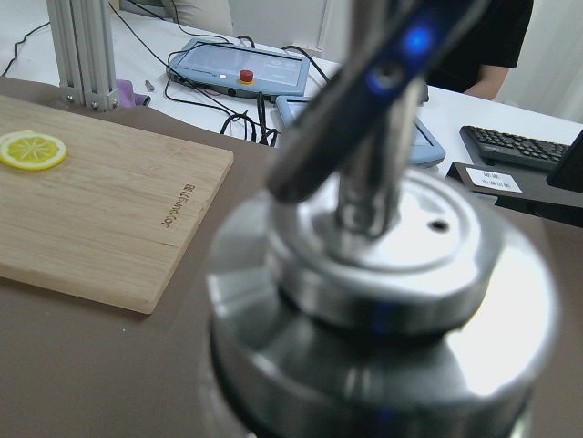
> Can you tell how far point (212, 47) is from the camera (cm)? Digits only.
100.2
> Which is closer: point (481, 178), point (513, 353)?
point (513, 353)
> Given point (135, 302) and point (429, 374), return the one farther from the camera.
point (135, 302)
